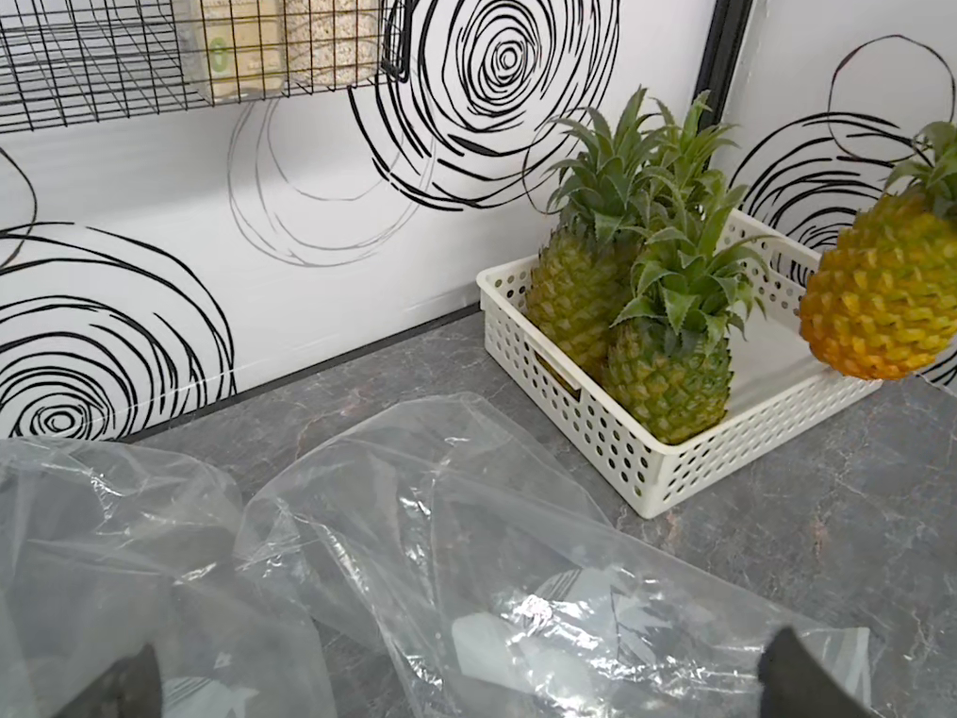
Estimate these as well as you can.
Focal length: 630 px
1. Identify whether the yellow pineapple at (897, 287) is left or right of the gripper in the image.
I'd say right.
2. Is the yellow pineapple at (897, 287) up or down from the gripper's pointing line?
Go down.
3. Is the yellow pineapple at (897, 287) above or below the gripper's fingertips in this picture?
The yellow pineapple at (897, 287) appears above the gripper's fingertips in the picture.
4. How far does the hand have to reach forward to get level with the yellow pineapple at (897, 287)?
324 millimetres from the fingertips.
